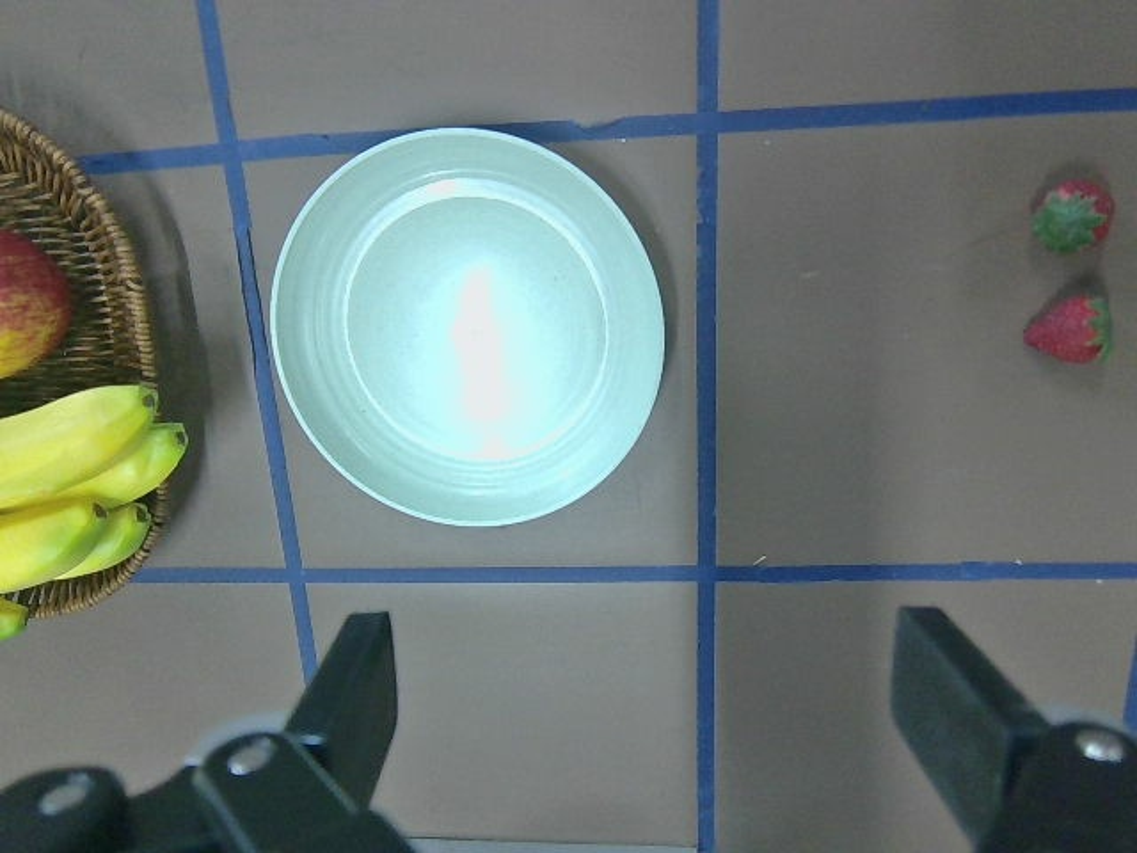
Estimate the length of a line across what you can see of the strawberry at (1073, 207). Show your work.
Real size ≈ 3.2 cm
Edges: (1073, 180), (1073, 251)
Size in pixels = 251 - 180 = 71 px
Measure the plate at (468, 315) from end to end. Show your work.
Real size ≈ 19.7 cm
Edges: (467, 128), (467, 525)
Size in pixels = 525 - 128 = 397 px
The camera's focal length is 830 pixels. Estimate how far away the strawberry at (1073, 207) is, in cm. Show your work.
Distance = focal length · real size / size in pixels = 830 · 3.2 / 71 = 37.4 cm
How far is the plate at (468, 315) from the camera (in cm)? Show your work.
Distance = focal length · real size / size in pixels = 830 · 19.7 / 397 = 41.2 cm
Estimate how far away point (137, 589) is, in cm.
49.8
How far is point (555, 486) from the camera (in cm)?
43.4
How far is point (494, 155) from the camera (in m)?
0.39
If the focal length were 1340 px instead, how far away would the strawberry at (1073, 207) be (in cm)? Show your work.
Distance = focal length · real size / size in pixels = 1340 · 3.2 / 71 = 60.4 cm
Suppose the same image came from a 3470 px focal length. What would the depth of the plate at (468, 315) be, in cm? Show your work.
Distance = focal length · real size / size in pixels = 3470 · 19.7 / 397 = 172.2 cm
